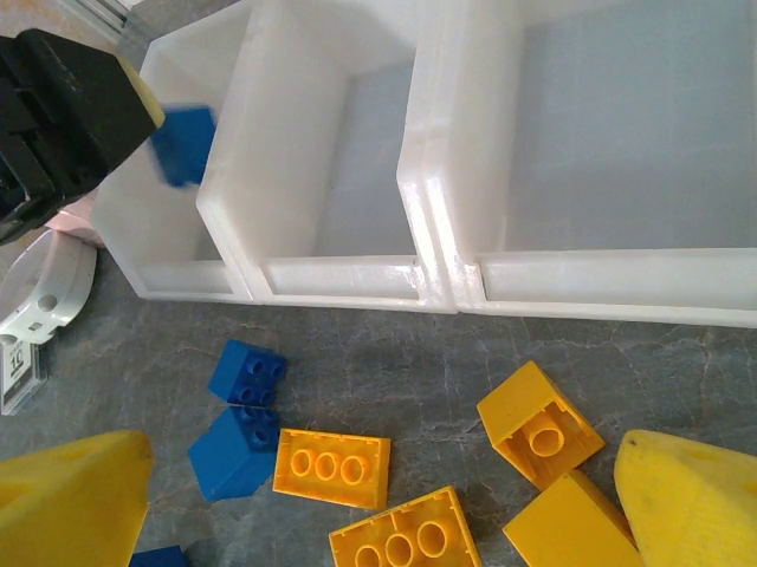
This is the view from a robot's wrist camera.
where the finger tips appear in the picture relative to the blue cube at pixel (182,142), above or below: Below.
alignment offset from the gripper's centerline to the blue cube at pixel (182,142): 121 millimeters to the left; 26 millimeters up.
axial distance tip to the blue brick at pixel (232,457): 105 millimeters.
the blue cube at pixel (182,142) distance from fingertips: 248 millimeters.
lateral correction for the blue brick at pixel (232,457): Left.
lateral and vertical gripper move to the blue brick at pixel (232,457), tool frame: 78 millimeters to the left; 115 millimeters down.
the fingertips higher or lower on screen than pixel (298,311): Lower.
